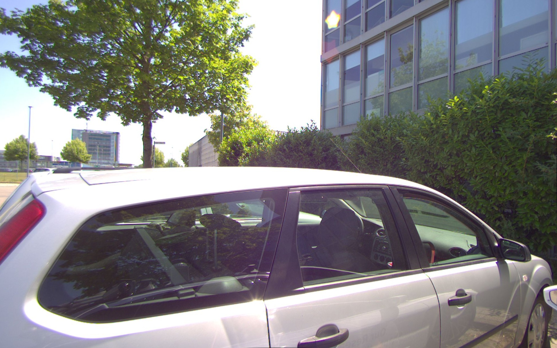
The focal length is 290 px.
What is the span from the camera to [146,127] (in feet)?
29.5

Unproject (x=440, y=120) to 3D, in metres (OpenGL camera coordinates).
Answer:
(2.90, 0.97, -5.19)

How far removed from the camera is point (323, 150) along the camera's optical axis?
29.6ft

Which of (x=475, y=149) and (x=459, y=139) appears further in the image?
(x=459, y=139)

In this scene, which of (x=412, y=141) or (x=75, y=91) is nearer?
(x=412, y=141)

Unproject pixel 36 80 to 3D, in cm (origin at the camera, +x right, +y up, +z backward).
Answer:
(-735, 276, -862)

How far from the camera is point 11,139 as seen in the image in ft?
220

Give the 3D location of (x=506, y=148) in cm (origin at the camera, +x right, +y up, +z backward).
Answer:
(342, 40, -431)

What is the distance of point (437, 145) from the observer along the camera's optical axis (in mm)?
5209

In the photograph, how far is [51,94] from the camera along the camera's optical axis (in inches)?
367

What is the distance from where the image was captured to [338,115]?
13.1 meters

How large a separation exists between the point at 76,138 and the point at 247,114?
75.4m

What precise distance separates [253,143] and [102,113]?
5.54 m

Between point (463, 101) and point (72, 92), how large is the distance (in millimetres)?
10283

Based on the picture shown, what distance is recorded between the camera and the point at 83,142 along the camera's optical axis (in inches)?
2976

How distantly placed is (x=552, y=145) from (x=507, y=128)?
619mm

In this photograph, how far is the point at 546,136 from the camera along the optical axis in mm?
3446

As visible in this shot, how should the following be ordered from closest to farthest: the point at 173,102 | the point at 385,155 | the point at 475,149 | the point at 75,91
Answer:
the point at 475,149 → the point at 385,155 → the point at 173,102 → the point at 75,91

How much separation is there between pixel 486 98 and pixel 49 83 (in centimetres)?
1133

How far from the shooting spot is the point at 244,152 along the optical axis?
41.3 ft

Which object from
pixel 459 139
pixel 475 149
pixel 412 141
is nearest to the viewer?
pixel 475 149

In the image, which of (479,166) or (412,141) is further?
(412,141)

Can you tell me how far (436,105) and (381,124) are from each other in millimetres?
2074
